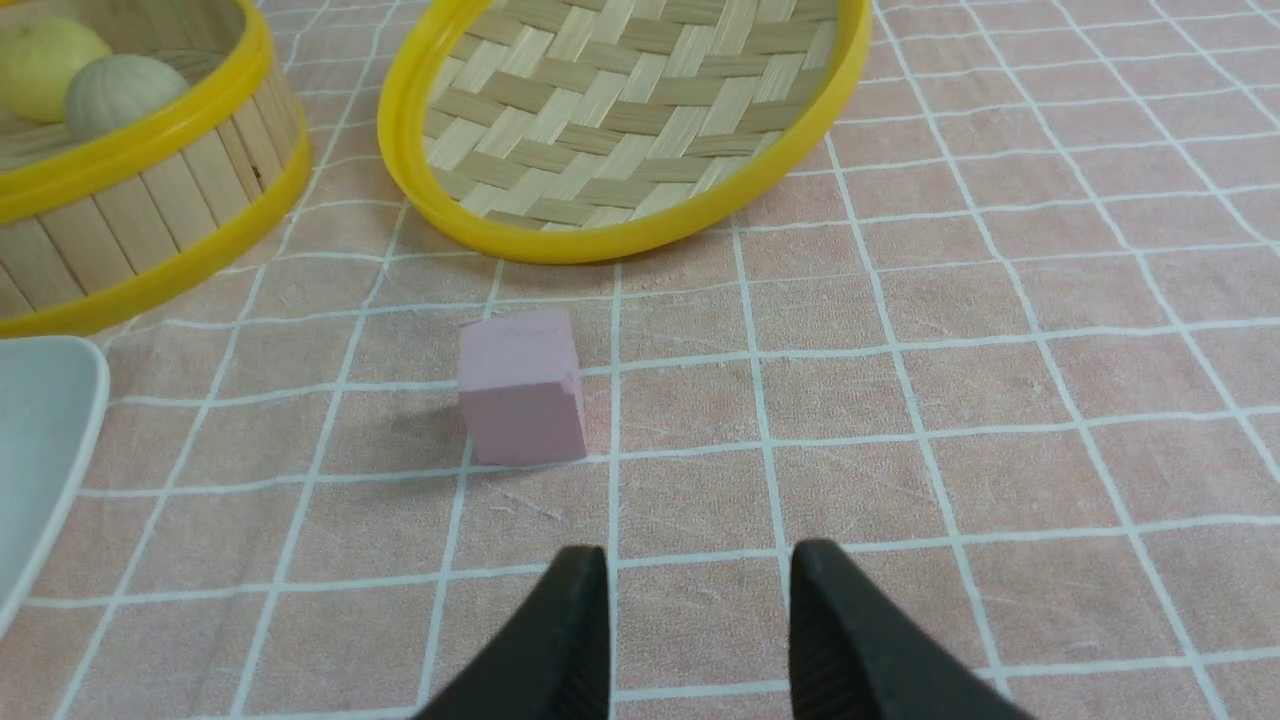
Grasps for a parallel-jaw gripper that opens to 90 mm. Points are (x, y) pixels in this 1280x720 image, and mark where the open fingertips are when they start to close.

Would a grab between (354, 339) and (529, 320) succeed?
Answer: No

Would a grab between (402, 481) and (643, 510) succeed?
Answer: No

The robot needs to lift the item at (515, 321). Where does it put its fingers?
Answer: [[442, 419], [617, 397]]

